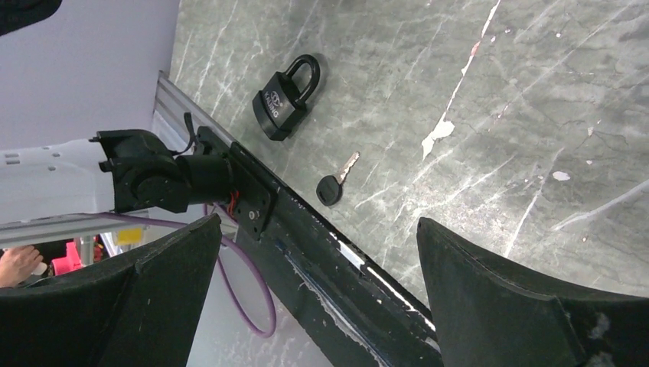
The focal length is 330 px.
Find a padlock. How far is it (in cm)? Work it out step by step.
Pixel: (285, 99)
Opposite edges: (261, 128), (317, 63)
Size in the image = √((317 − 261)² + (128 − 63)²) = 86 px
Physical size ≈ 8.9 cm
Distance from the camera = focal length × physical size / size in the image = 330 × 8.9 / 86 = 34.2 cm
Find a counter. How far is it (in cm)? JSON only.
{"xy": [536, 115], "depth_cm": 20.1}
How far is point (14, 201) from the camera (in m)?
0.28
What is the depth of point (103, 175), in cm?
30.9
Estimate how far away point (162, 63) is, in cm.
59.0
